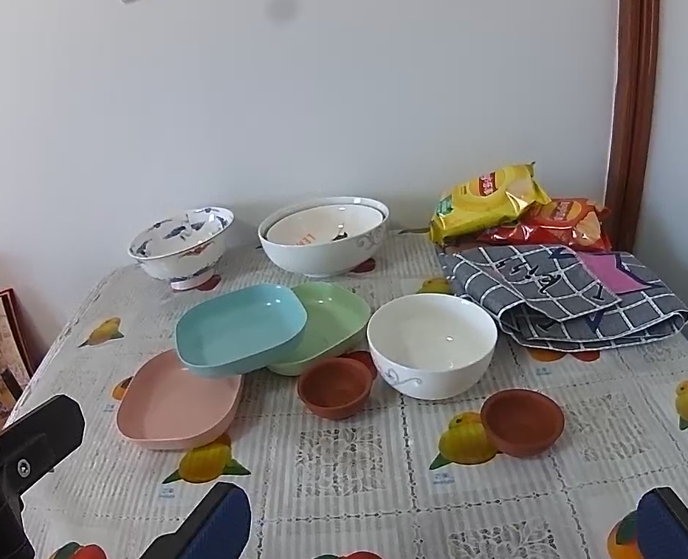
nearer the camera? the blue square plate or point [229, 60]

the blue square plate

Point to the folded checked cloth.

[564, 294]

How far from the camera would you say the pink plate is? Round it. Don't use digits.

forty-five centimetres

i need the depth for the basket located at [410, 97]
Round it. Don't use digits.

not in view

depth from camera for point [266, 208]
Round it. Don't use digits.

seventy-nine centimetres

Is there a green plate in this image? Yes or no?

yes

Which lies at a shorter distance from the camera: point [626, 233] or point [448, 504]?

point [448, 504]

